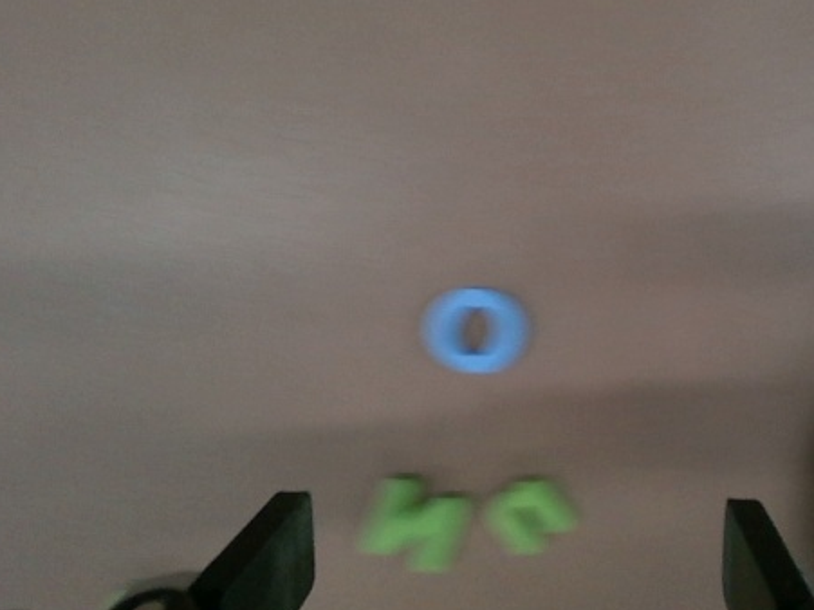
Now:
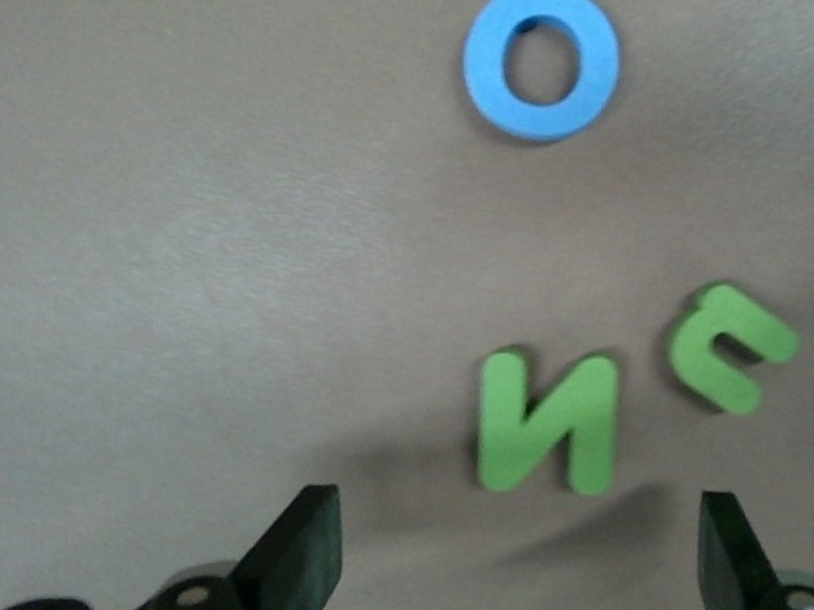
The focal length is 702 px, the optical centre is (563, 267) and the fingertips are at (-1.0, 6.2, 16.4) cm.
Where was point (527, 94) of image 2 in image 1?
[459, 346]
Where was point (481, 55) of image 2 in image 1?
[435, 316]
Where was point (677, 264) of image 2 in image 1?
[521, 458]
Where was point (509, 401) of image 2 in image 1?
[403, 504]
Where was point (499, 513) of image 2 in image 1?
[378, 568]
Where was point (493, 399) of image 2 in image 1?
[392, 500]
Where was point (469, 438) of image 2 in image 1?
[372, 516]
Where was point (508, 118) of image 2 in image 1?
[441, 355]
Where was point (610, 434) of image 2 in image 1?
[457, 542]
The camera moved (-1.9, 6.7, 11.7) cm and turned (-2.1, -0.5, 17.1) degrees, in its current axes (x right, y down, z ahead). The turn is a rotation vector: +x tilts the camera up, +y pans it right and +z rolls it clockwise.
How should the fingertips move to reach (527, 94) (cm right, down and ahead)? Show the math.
Same point in image 1: (459, 346)
Lens distortion: small
Without the rotation = (459, 346) rotated by (2.1, 0.5, -17.1) degrees = (489, 346)
Parallax in y = 346 - 94 = 252 px
Pixels from centre = 346 - 267 = 79 px
Depth = (focal length × move down - pixels from centre × move ahead) / parallax = (702 × 6.7 - 79 × 11.7) / 252 = (4703.4 - 924.3) / 252 = 3779.1 / 252 = 15.0 cm
Right of the camera = (x - centre x) × depth / focal length = (527 - 563) × 15.0 / 702 = -0.8 cm
Down from the camera = (y - centre y) × depth / focal length = (94 - 267) × 15.0 / 702 = -3.7 cm
From the fingertips = (right, down, depth) - fingertips = (-0.8, -3.7, 15.0) - (-1.0, 6.2, 16.4) = (0.2, -9.9, -1.4) cm
Between the fingers? no
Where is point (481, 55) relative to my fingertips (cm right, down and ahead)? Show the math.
Same point in image 1: (435, 316)
Lens distortion: small
Without the rotation = (435, 316) rotated by (2.1, 0.5, -17.1) degrees = (458, 325)
Parallax in y = 325 - 55 = 270 px
Pixels from centre = 325 - 267 = 58 px
Depth = (focal length × move down - pixels from centre × move ahead) / parallax = (702 × 6.7 - 58 × 11.7) / 270 = (4703.4 - 678.6) / 270 = 4024.8 / 270 = 14.9 cm
Right of the camera = (x - centre x) × depth / focal length = (481 - 563) × 14.9 / 702 = -1.7 cm
Down from the camera = (y - centre y) × depth / focal length = (55 - 267) × 14.9 / 702 = -4.5 cm
From the fingertips = (right, down, depth) - fingertips = (-1.7, -4.5, 14.9) - (-1.0, 6.2, 16.4) = (-0.7, -10.7, -1.5) cm
Between the fingers? no
